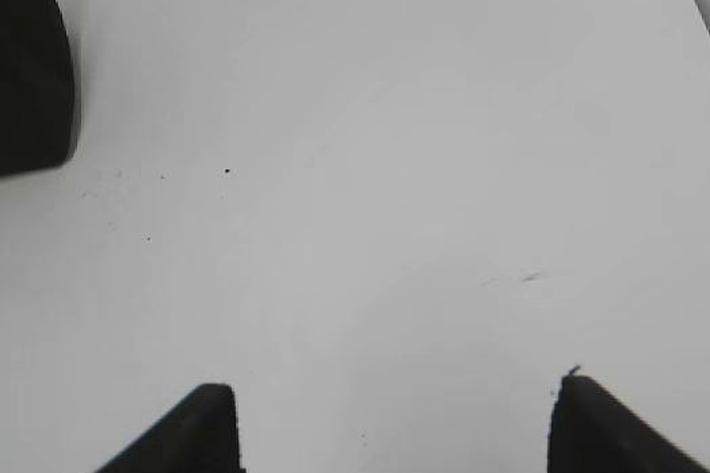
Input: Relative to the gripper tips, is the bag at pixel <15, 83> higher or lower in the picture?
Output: The bag at pixel <15, 83> is higher in the picture.
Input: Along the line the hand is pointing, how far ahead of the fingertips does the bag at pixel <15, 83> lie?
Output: Looking down the gripper's axis, the fingertips are behind the bag at pixel <15, 83> by 336 millimeters.
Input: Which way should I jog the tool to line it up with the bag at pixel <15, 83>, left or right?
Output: In the photo, the bag at pixel <15, 83> is found to the left of the gripper.
